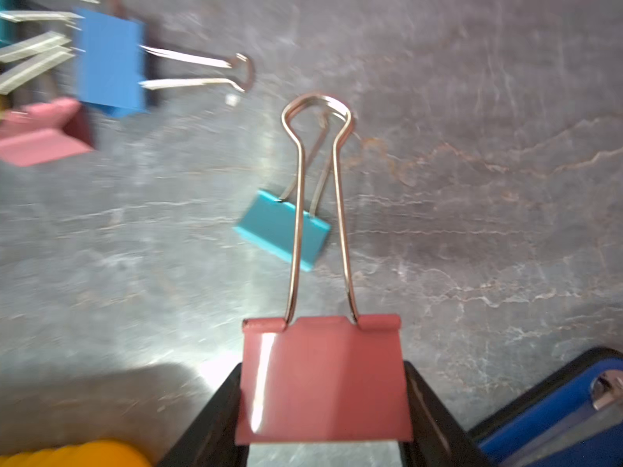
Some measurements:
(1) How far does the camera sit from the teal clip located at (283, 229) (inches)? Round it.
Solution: Maybe 7 in.
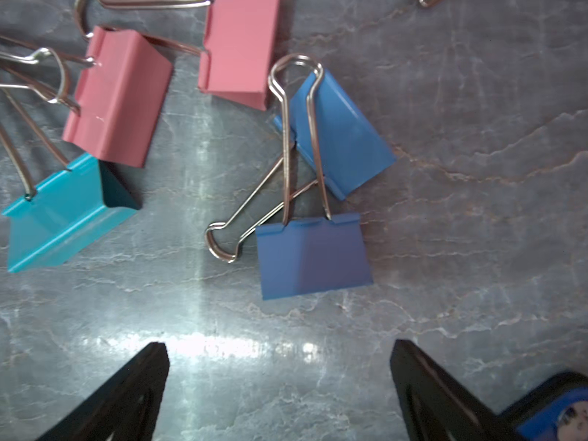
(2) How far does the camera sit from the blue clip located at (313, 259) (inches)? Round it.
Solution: Maybe 5 in.
